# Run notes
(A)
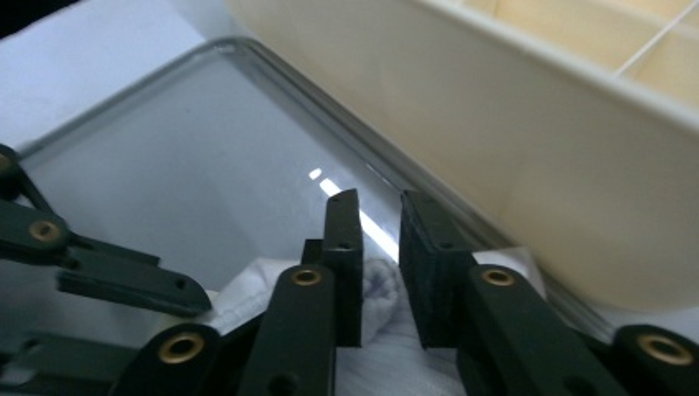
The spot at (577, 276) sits 11.0 cm from the camera.
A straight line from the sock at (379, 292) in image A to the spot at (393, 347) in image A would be 1.5 cm long.
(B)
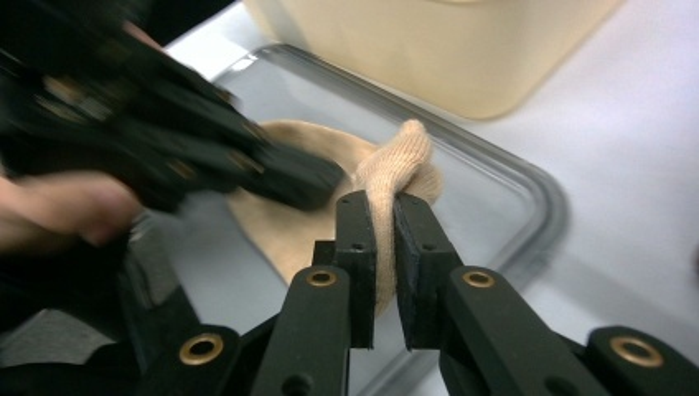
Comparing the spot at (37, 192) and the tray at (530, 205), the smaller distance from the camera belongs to the spot at (37, 192).
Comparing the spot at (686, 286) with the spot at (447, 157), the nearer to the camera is the spot at (686, 286).
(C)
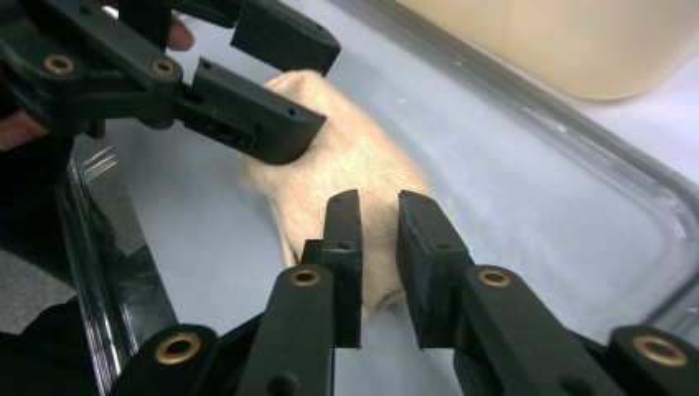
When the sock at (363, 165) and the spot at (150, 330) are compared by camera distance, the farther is the spot at (150, 330).
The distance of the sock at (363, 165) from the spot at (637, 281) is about 9.4 cm.
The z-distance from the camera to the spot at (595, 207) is 12.7 cm.
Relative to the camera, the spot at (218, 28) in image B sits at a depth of 40.8 cm.
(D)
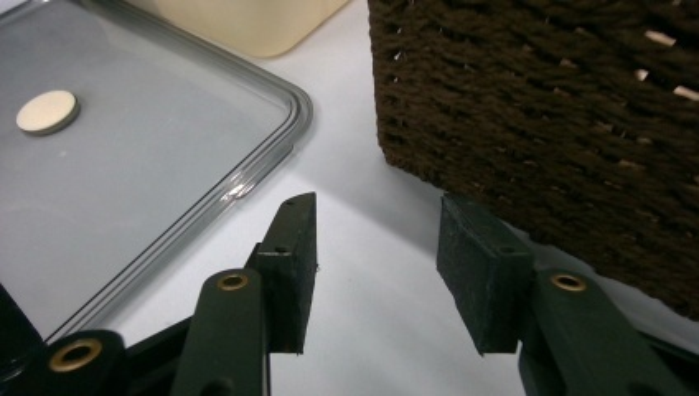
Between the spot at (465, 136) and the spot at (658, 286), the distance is 8.8 cm.
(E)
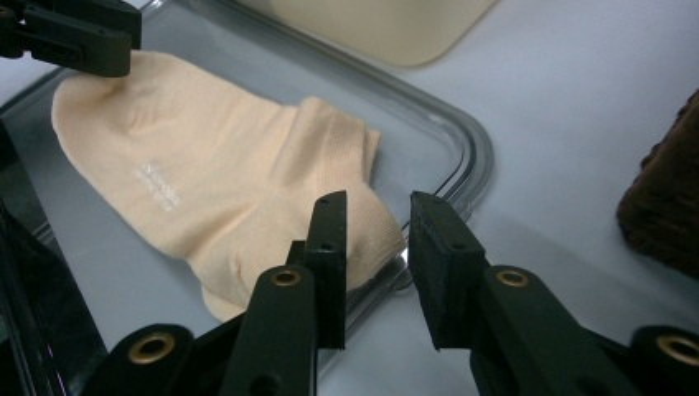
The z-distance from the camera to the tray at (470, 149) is 14.7 cm.
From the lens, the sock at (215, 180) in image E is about 15.6 cm away.
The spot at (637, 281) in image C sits 11.2 cm from the camera.
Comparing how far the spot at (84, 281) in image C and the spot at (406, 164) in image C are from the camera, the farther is the spot at (84, 281) in image C.
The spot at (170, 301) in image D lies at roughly 15.3 cm from the camera.
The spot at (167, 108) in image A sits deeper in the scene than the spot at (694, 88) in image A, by 8.7 cm.
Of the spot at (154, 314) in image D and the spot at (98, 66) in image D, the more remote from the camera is the spot at (98, 66) in image D.
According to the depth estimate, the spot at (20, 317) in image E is 16.0 cm from the camera.
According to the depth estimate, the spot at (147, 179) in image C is 17.6 cm from the camera.
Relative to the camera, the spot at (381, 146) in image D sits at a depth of 17.9 cm.
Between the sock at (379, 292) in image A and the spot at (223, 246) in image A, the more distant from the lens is the spot at (223, 246) in image A.
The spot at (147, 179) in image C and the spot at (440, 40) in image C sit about 16.3 cm from each other.
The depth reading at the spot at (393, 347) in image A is 9.6 cm.
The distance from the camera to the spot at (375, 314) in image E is 12.5 cm.
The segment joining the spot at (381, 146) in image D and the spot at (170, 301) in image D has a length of 11.9 cm.
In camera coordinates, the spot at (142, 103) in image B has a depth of 14.9 cm.
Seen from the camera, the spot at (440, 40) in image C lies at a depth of 18.2 cm.
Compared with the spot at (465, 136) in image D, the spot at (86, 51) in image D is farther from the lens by 12.3 cm.
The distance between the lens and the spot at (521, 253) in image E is 12.4 cm.
